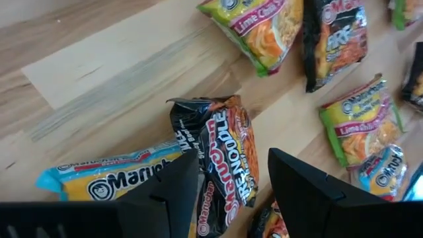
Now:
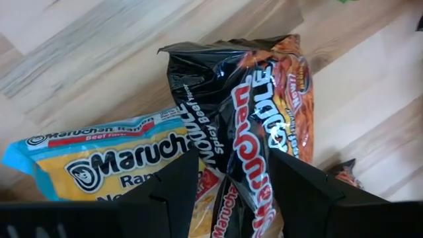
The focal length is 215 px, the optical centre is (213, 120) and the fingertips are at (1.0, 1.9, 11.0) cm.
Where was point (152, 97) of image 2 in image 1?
[144, 137]
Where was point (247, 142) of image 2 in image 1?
[216, 154]
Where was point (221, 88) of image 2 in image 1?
[200, 121]
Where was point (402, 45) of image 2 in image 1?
[301, 102]
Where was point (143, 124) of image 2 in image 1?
[141, 155]
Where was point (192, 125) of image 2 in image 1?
[184, 143]
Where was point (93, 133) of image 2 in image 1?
[106, 162]
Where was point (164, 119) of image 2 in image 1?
[157, 150]
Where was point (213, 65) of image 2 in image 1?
[196, 108]
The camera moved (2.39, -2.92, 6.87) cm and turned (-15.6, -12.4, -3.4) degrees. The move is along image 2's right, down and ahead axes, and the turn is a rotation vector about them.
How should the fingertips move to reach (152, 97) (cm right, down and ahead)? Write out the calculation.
Same point in image 1: (144, 137)
Lens distortion: small
With the camera's turn undone = (144, 137) rotated by (15.6, 12.4, 3.4) degrees = (193, 76)
Shift in x = 193 - 152 = 41 px
Pixels from centre = 193 - 213 = -20 px
Depth = (focal length · move right - pixels from centre · move ahead) / shift = (215 · 2.39 - (-20) · 6.87) / 41 = (513.85 - (-137.4)) / 41 = 651.25 / 41 = 15.9 cm
Right of the camera = (x - centre x) · depth / focal length = (152 - 213) · 15.9 / 215 = -4.5 cm
Down from the camera = (y - centre y) · depth / focal length = (97 - 120) · 15.9 / 215 = -1.7 cm
From the fingertips = (right, down, depth) - fingertips = (-4.5, -1.7, 15.9) - (1.0, 1.9, 11.0) = (-5.5, -3.6, 4.9) cm
Between the fingers? no
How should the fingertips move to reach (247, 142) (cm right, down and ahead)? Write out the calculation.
Same point in image 1: (216, 154)
Lens distortion: small
With the camera's turn undone = (216, 154) rotated by (15.6, 12.4, 3.4) degrees = (263, 97)
Shift in y = 97 - 142 = -45 px
Pixels from centre = 97 - 120 = -23 px
Depth = (focal length · move down - pixels from centre · move ahead) / shift = (215 · (-2.92) - (-23) · 6.87) / (-45) = (-627.8 - (-158.01)) / (-45) = -469.79 / (-45) = 10.4 cm
Right of the camera = (x - centre x) · depth / focal length = (247 - 213) · 10.4 / 215 = 1.6 cm
Down from the camera = (y - centre y) · depth / focal length = (142 - 120) · 10.4 / 215 = 1.1 cm
From the fingertips = (right, down, depth) - fingertips = (1.6, 1.1, 10.4) - (1.0, 1.9, 11.0) = (0.6, -0.8, -0.6) cm
Between the fingers? yes
